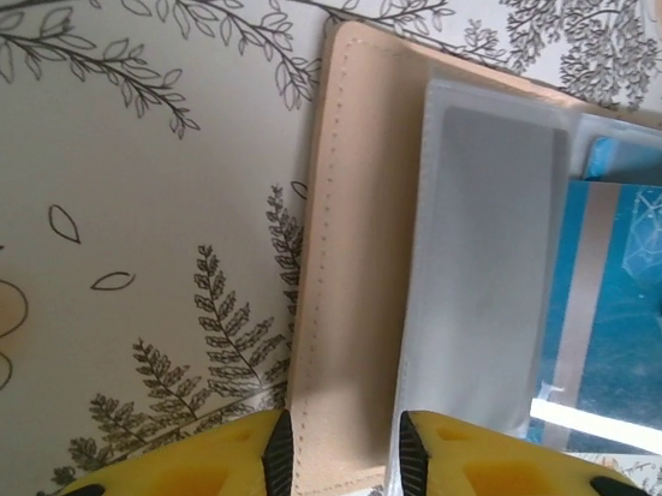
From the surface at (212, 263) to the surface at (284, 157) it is 25 mm.
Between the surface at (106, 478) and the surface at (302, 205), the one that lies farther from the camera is the surface at (302, 205).
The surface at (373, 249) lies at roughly 106 mm from the camera.
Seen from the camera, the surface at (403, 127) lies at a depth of 104 mm.
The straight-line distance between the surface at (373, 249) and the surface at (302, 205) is 20 mm.
